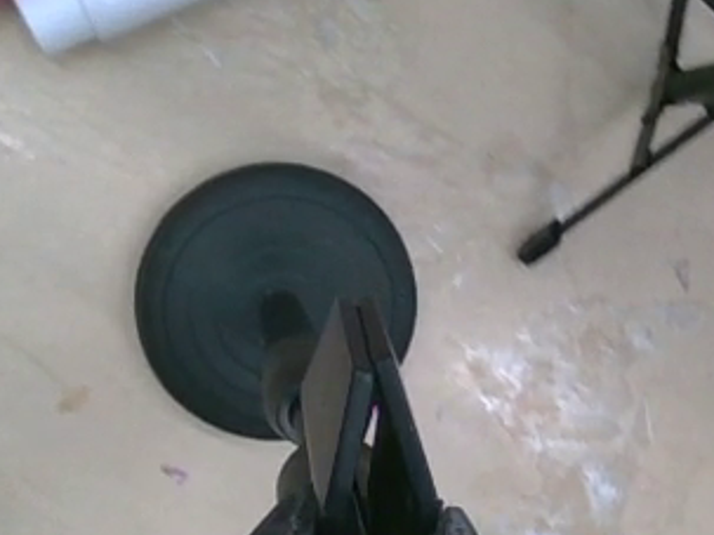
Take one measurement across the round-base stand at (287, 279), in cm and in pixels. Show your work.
Actual size ≈ 11.0 cm
Edge pixels: (151, 370), (385, 215)
Size in pixels = √((385 − 151)² + (370 − 215)²) = 281 px
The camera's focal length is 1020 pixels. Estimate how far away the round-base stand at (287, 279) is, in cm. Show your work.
Distance = focal length × actual size / size in pixels = 1020 × 11.0 / 281 = 39.9 cm
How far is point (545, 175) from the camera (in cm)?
44.1
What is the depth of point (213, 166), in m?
0.401
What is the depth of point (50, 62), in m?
0.380
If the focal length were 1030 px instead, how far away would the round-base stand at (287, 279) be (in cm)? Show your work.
Distance = focal length × actual size / size in pixels = 1030 × 11.0 / 281 = 40.3 cm
